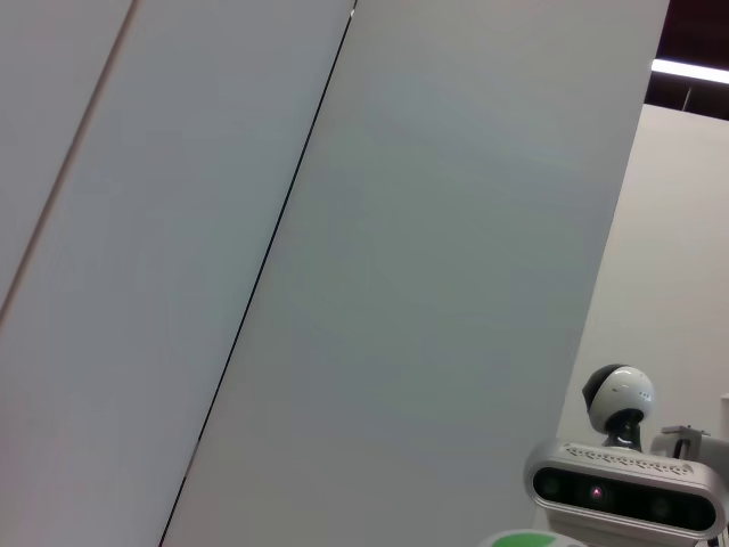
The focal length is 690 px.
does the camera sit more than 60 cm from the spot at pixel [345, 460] yes
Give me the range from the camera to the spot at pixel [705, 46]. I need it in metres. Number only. 3.911
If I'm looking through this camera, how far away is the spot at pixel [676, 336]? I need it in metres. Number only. 2.978
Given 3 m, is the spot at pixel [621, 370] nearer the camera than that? yes
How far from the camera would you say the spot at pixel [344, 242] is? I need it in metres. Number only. 0.850
